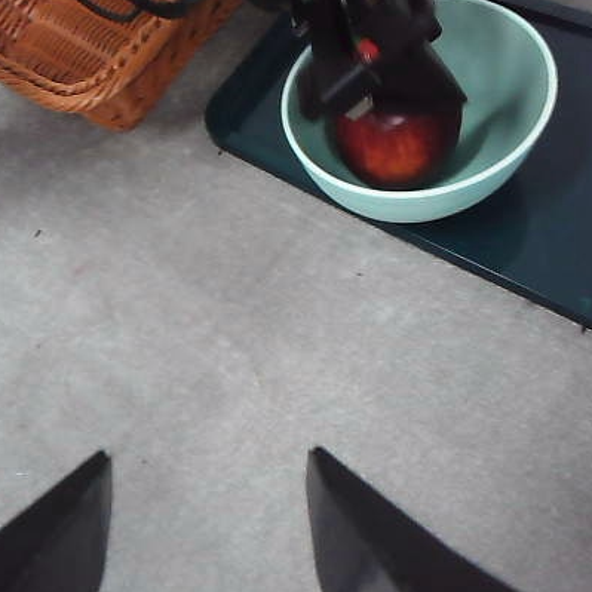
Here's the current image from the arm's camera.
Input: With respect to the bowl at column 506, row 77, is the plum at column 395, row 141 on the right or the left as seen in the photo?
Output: left
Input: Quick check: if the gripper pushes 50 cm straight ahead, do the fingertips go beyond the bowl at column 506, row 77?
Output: Yes.
